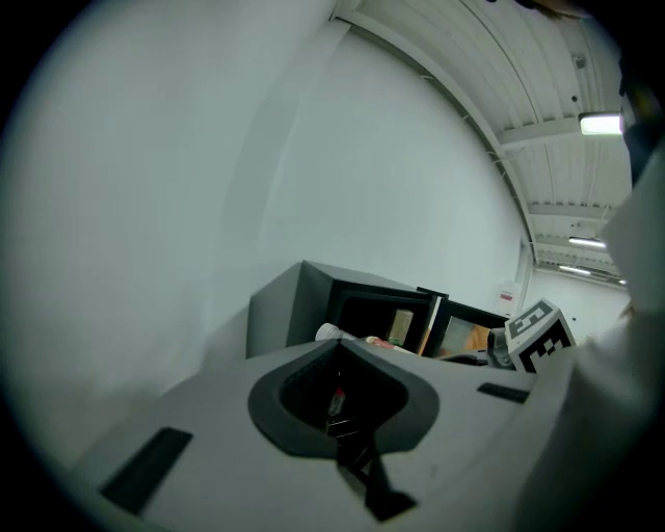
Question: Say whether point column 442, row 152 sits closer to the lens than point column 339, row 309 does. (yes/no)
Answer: no

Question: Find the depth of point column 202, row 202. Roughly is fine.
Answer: 14 inches

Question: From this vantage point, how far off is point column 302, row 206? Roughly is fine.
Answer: 23 inches

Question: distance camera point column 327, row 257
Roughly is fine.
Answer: 26 inches

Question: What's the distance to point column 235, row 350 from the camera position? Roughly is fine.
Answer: 20 inches

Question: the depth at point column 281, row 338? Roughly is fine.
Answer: 25 inches

